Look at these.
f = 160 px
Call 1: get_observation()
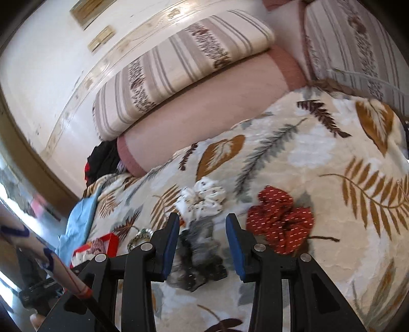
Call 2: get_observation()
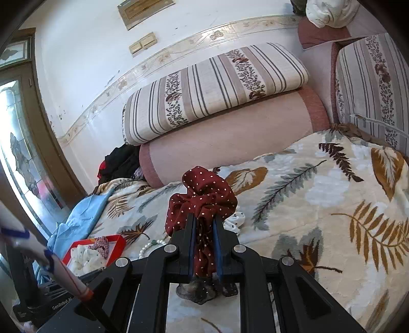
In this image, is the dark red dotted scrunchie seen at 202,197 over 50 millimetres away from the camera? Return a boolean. True
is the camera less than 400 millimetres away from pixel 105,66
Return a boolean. False
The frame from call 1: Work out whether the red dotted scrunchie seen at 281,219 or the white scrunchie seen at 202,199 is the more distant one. The white scrunchie.
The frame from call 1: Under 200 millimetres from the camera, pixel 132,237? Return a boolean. False
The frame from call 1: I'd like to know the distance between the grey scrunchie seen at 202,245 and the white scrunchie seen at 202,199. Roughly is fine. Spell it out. One hundred ten millimetres.
